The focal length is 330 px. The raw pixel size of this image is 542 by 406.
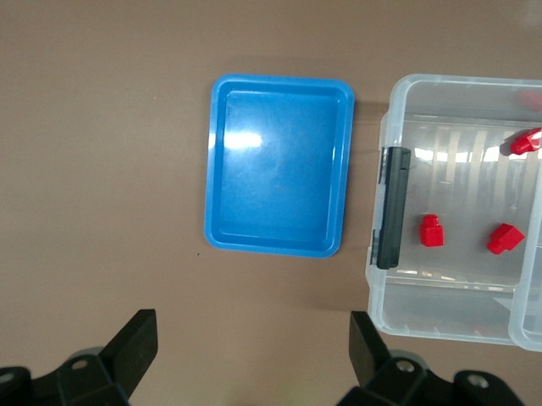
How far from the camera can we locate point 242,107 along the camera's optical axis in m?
0.63

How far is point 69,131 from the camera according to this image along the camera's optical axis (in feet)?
2.16

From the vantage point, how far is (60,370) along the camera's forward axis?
10.4 centimetres

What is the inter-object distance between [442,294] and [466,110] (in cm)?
34.8

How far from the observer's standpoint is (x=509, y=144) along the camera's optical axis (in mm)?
608

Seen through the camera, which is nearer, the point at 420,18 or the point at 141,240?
the point at 420,18

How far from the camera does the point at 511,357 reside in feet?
2.16

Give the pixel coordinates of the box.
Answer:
(385, 279)

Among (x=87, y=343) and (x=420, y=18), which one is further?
(x=87, y=343)

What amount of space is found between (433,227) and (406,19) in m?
0.38

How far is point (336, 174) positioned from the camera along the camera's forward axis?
2.053 feet

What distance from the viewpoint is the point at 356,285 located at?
2.168ft

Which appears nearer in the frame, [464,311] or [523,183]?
[464,311]

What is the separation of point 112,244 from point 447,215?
679 millimetres

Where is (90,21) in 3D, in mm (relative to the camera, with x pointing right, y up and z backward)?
(-355, 359, -630)

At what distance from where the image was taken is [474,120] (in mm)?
606

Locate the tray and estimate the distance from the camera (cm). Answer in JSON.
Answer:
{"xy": [217, 169], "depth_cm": 63.6}

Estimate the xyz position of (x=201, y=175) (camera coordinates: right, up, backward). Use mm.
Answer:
(-142, 62, -653)

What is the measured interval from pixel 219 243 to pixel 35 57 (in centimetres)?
51.9
